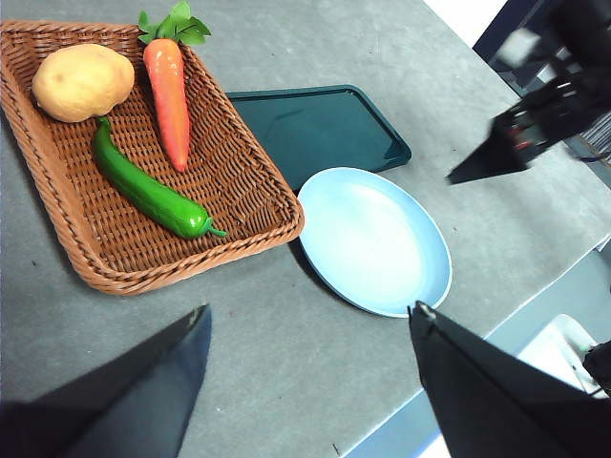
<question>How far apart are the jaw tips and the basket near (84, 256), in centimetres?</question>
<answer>22</answer>
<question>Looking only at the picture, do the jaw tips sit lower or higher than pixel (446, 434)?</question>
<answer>Higher</answer>
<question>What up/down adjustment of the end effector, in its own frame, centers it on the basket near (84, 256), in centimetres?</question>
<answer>5 down</answer>
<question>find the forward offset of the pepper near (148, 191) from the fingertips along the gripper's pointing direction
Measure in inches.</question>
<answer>10</answer>
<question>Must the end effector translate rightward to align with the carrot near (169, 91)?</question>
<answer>No</answer>
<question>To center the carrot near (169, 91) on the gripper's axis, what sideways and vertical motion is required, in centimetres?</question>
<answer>14 to the left, then 5 up</answer>
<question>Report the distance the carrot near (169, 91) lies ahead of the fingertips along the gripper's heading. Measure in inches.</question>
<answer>13</answer>
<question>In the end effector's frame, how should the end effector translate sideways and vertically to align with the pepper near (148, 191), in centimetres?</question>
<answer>14 to the left, then 3 down</answer>
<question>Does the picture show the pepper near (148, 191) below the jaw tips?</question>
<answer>No</answer>
